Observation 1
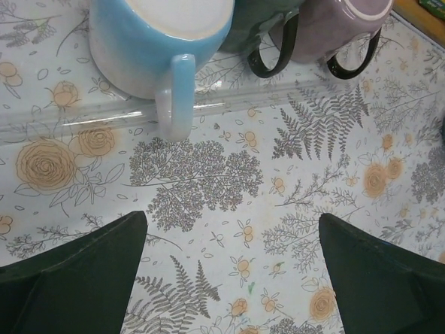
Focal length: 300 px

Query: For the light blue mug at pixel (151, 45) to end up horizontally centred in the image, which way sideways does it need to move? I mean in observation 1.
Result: right
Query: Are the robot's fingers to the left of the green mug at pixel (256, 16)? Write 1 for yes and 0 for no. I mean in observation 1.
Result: 1
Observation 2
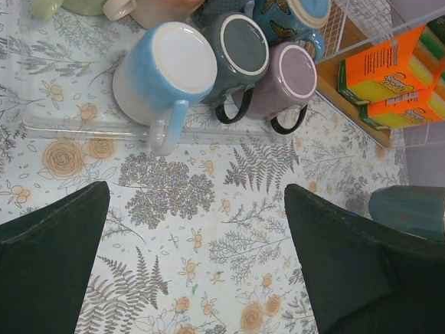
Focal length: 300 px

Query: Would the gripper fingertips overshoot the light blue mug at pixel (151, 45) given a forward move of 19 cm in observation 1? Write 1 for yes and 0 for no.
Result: 1
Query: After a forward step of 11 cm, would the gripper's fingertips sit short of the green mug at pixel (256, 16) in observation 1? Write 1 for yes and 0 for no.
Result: 1
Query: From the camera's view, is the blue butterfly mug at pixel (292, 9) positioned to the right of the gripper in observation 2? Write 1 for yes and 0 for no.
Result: 1
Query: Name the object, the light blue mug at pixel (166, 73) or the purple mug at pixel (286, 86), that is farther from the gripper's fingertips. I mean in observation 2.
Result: purple mug
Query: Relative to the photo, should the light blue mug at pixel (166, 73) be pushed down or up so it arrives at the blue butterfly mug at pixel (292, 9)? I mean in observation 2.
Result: up
